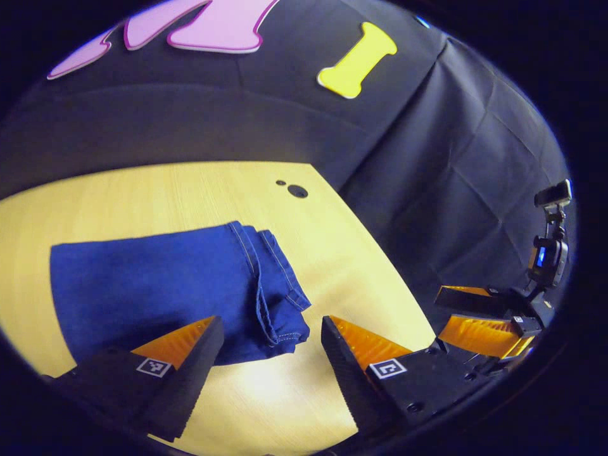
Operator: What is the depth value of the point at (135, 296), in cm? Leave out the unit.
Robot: 18.5
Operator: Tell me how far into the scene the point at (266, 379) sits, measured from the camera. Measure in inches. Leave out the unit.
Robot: 7.7
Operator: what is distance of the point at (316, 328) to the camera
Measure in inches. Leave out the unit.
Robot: 11.7
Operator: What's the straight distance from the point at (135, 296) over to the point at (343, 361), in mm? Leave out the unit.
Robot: 266
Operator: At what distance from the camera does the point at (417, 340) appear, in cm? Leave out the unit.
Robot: 39.1
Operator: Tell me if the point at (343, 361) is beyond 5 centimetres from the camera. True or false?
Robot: True
